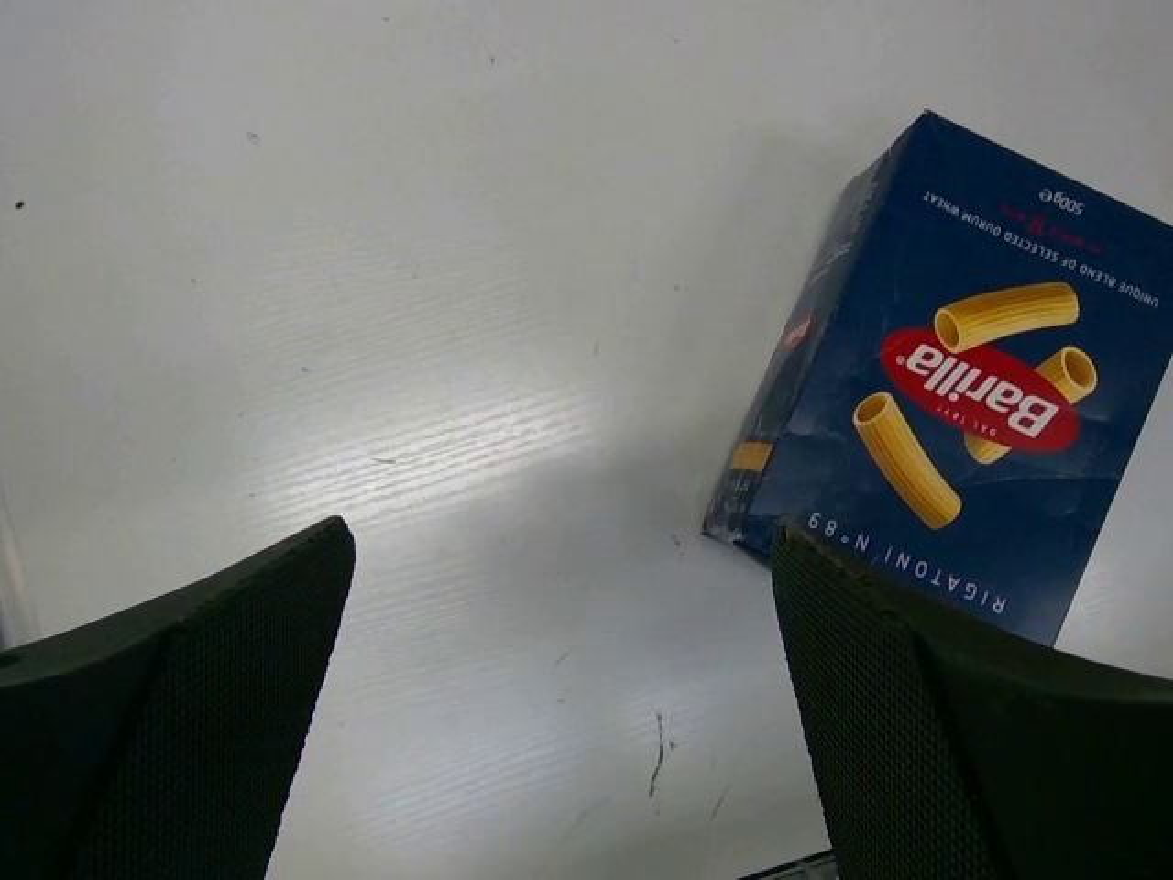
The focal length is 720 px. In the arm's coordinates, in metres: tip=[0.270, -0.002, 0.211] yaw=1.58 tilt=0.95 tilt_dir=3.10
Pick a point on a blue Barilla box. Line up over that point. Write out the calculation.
Blue Barilla box: at (946, 420)
Spot straight below the gripper: (550, 508)
Gap right in the image ≈ 0.159 m
Gap up in the image ≈ 0.038 m
Image right, in the arm's axes = (cos(yaw), sin(yaw)) = (cos(1.58), sin(1.58)) = (-0.009, 1.000)
Image up, in the arm's axes = (-sin(yaw), cos(yaw)) = (-1.000, -0.009)
Move = gap right * image right + gap up * image up = 0.159 * (-0.009, 1.000) + 0.038 * (-1.000, -0.009) = (-0.039, 0.159) m
Target = tip + move = (0.270, -0.002) + (-0.039, 0.159) = (0.231, 0.157) m
Length of the move = sqrt((-0.039)^2 + 0.159^2) = 0.164 m
Lined up to begin with (within 0.02 m)? 0.164 >= 0.02, so no
